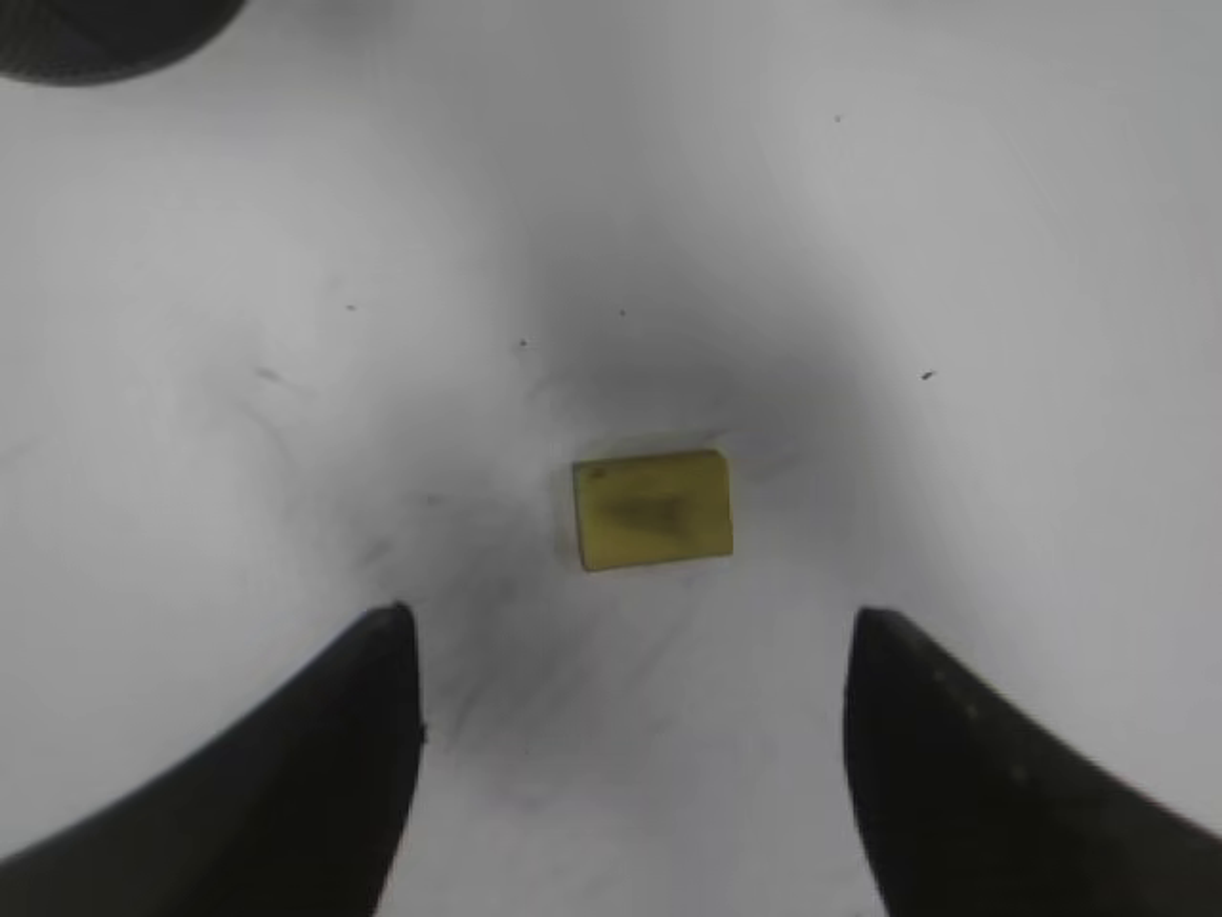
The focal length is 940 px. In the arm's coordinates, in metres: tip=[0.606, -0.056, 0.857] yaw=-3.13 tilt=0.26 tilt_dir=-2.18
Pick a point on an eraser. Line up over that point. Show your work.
Eraser: at (653, 511)
Spot straight below the gripper: (570, 523)
Error right in the picture ≈ 0.017 m
Error up in the picture ≈ 0.002 m
Picture right, in the arm's axes = (cos(yaw), sin(yaw)) = (cos(-3.13), sin(-3.13)) = (-1.000, -0.012)
Picture up, in the arm's axes = (-sin(yaw), cos(yaw)) = (0.012, -1.000)
Move = error right × picture right + error up × picture up = 0.017 × (-1.000, -0.012) + 0.002 × (0.012, -1.000) = (-0.017, -0.002) m
Target = tip + move = (0.606, -0.056) + (-0.017, -0.002) = (0.589, -0.058) m
Length of the move = √((-0.017)² + (-0.002)²) = 0.017 m
Lined up before moving (within 0.02 m)? 0.017 < 0.02, so yes
